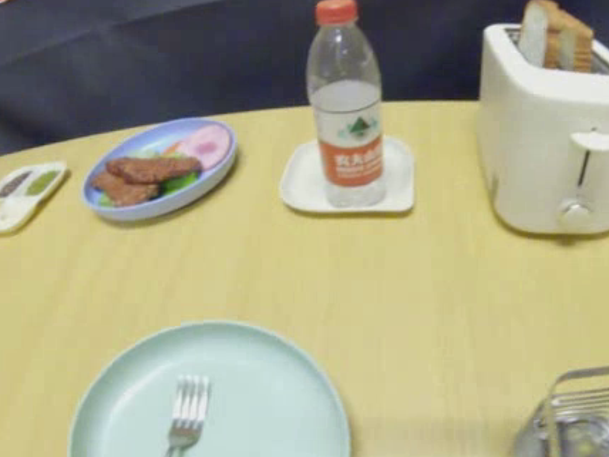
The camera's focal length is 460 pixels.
- Along the viewing direction, how far away is point (423, 423) (cm)? Return JSON.
- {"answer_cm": 26.7}
- Report the depth value at point (517, 312). In cm, please. Return JSON.
- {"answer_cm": 32.7}
- Please compare point (608, 97) and point (27, 298) and say which is nearer to the camera. Return JSON.
- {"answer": "point (608, 97)"}
